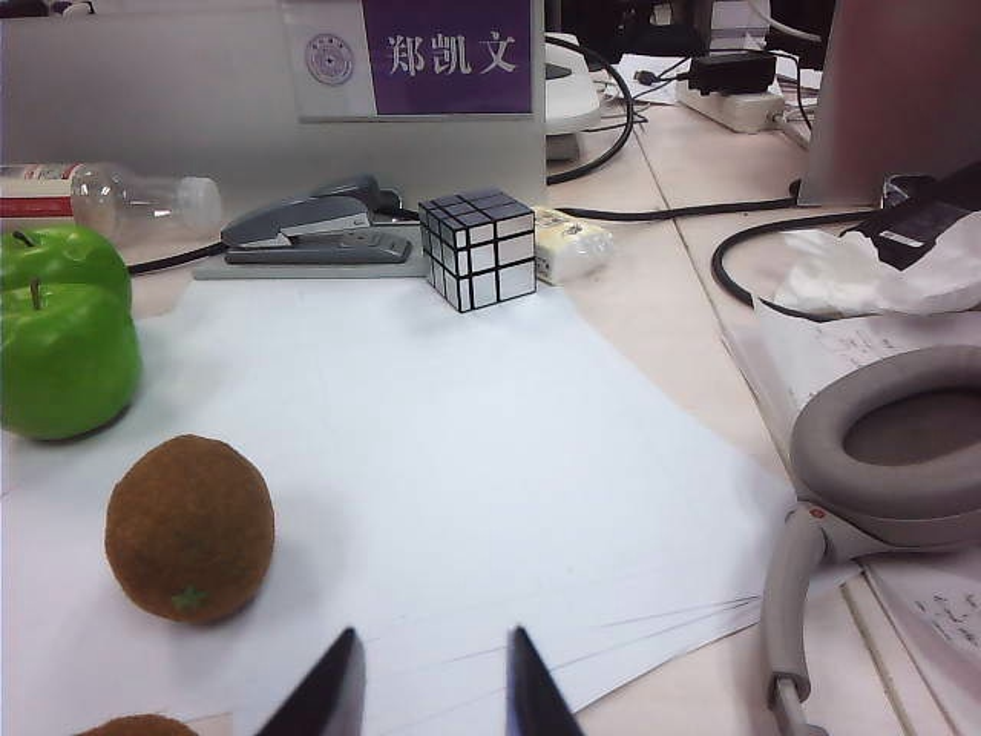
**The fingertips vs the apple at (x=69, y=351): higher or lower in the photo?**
Lower

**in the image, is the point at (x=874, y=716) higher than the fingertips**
No

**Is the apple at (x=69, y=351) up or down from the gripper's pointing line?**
Down

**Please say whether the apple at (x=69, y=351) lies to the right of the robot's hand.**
No

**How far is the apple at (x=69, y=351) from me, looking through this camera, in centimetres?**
32.9 cm

